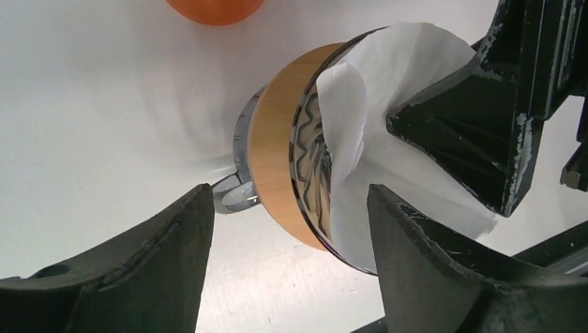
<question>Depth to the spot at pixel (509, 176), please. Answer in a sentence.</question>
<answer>From the viewpoint of this photo, the spot at pixel (509, 176) is 0.154m away.</answer>
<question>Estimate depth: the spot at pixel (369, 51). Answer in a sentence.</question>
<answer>The camera is separated from the spot at pixel (369, 51) by 0.166m.</answer>
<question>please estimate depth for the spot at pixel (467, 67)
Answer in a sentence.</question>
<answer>Relative to the camera, the spot at pixel (467, 67) sits at a depth of 0.152m.</answer>
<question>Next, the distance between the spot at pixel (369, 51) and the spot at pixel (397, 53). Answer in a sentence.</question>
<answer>Measured in 3D, the distance from the spot at pixel (369, 51) to the spot at pixel (397, 53) is 0.015m.</answer>
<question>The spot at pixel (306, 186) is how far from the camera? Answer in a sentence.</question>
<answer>The photo places the spot at pixel (306, 186) at a depth of 0.161m.</answer>
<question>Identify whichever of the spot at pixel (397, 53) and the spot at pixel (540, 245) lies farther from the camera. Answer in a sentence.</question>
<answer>Out of the spot at pixel (397, 53) and the spot at pixel (540, 245), the one further from the camera is the spot at pixel (540, 245).</answer>
